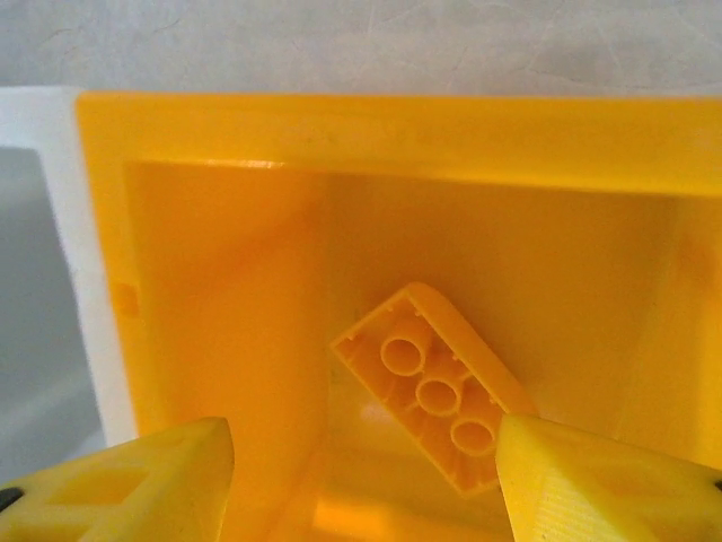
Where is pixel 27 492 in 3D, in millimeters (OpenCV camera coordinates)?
(-47, 31, 63)

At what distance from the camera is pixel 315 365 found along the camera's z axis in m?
0.156

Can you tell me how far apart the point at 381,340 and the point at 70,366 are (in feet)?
0.497

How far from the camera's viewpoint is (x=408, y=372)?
4.98 inches

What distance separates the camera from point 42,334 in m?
0.185

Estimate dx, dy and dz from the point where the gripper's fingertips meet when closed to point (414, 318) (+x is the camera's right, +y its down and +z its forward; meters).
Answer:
(0.016, -0.022, 0.037)

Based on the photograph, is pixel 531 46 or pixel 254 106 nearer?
pixel 254 106

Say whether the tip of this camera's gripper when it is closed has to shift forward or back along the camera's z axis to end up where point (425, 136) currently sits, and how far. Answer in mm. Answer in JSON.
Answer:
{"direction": "back", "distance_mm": 35}

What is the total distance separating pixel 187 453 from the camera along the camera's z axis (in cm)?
7.4

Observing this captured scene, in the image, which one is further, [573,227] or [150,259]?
[573,227]

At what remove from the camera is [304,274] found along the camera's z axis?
13.9 centimetres

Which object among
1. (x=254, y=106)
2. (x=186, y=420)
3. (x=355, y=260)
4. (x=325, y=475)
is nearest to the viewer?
(x=254, y=106)

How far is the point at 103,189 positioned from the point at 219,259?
2.9 centimetres

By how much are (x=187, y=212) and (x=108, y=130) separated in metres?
0.021

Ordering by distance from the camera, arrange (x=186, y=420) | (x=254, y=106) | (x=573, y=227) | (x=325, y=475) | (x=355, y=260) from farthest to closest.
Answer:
(x=325, y=475)
(x=355, y=260)
(x=573, y=227)
(x=186, y=420)
(x=254, y=106)

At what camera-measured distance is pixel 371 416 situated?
16.3cm

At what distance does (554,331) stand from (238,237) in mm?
95

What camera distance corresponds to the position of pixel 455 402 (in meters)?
0.126

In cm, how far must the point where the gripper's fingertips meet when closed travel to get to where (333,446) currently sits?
8.8

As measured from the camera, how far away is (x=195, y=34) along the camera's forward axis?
0.455 ft

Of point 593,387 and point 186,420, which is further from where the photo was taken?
point 593,387

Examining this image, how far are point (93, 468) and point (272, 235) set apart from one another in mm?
67

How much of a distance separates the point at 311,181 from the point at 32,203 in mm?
121

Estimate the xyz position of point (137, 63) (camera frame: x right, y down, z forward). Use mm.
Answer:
(-74, -70, 148)

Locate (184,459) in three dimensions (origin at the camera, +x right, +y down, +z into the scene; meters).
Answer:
(-0.028, 0.030, 0.072)

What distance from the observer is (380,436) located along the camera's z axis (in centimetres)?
16.5

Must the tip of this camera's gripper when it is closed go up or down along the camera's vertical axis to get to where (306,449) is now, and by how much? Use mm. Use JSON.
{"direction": "down", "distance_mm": 29}
